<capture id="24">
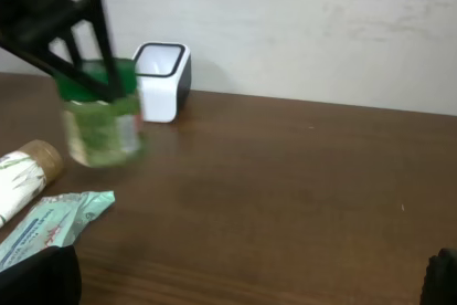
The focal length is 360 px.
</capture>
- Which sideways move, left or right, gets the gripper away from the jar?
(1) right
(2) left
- 1
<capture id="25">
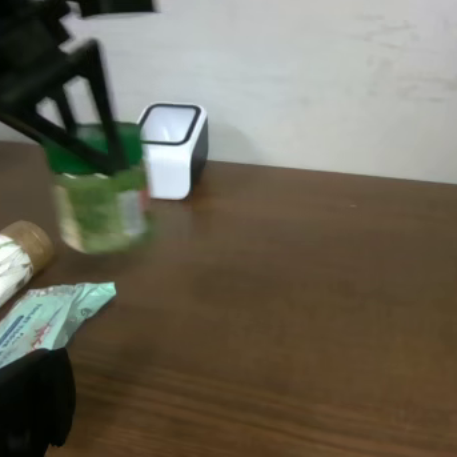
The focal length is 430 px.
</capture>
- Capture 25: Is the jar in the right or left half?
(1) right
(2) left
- 2
